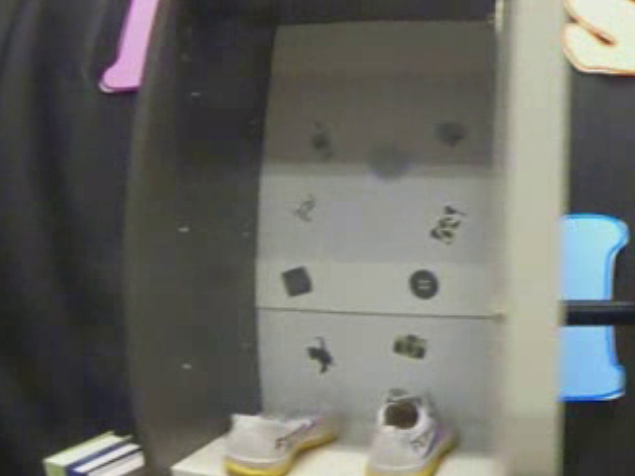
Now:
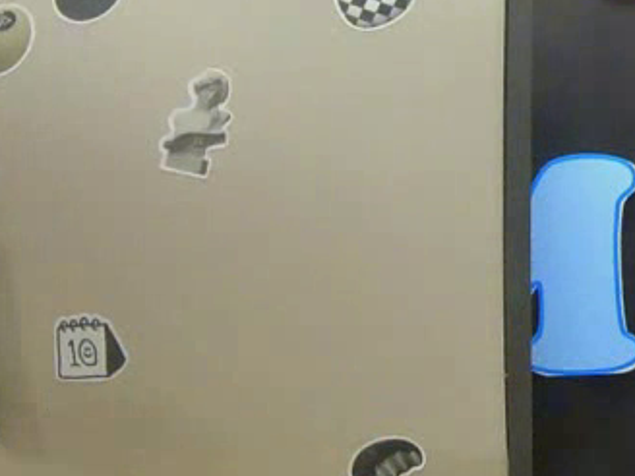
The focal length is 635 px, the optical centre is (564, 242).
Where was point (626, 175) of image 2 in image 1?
[616, 231]
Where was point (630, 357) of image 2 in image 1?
[616, 385]
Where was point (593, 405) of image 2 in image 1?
[585, 425]
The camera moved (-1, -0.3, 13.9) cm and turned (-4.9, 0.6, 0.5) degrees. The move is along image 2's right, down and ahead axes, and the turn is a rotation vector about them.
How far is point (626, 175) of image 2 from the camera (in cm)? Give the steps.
In image 1: (616, 231)
Lens distortion: too large to triangulate
Estimated depth ≈ 74.3 cm
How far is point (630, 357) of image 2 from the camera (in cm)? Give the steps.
In image 1: (616, 385)
Lens distortion: too large to triangulate
Estimated depth ≈ 74.3 cm
